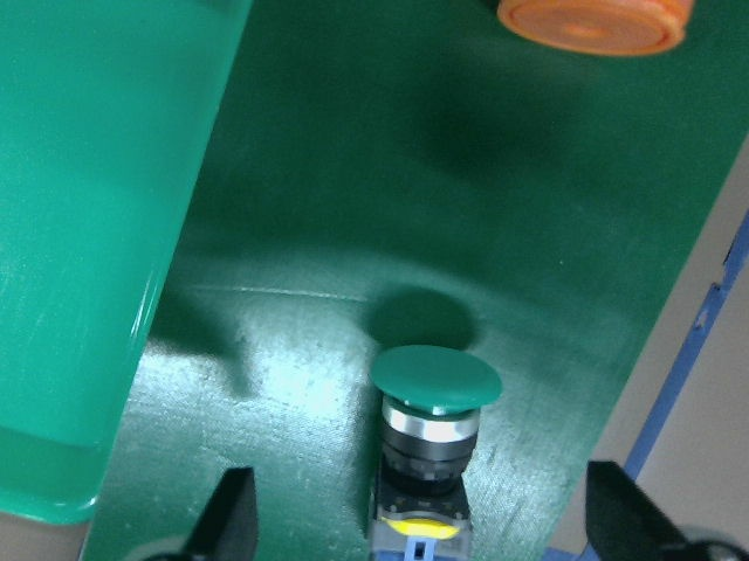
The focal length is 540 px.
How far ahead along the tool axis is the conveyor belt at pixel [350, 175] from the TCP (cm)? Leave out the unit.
0.8
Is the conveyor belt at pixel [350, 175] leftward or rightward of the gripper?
left
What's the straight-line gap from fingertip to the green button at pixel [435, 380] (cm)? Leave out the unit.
2.9
